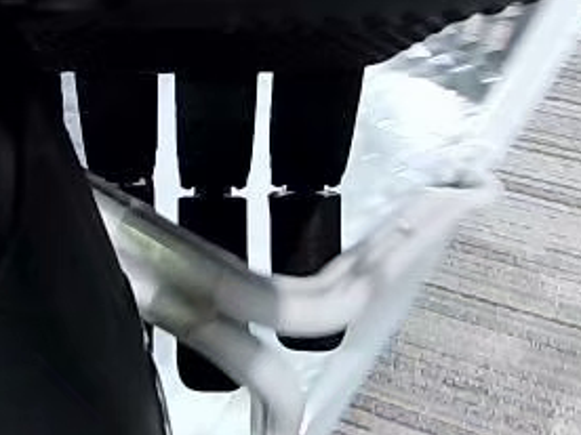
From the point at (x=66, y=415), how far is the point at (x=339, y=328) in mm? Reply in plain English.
66 millimetres
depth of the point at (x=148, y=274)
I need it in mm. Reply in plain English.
Looks like 98 millimetres.
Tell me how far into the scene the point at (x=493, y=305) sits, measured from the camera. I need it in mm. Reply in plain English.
About 638 millimetres from the camera.
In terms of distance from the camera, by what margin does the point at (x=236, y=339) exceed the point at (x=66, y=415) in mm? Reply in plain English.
Looks like 44 millimetres.
